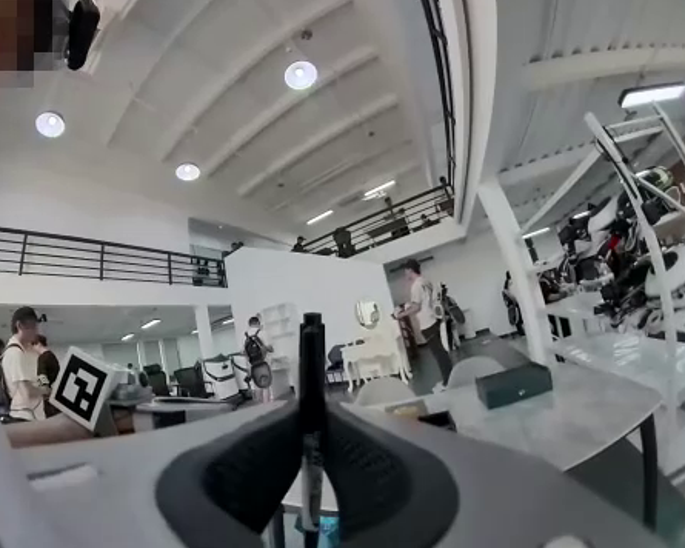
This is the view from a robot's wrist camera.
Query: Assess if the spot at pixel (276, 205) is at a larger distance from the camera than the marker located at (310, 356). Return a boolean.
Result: True
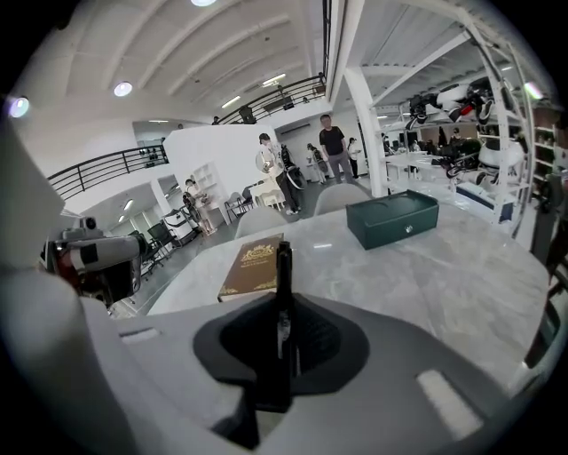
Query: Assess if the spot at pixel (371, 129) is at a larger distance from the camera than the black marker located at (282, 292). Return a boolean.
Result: True
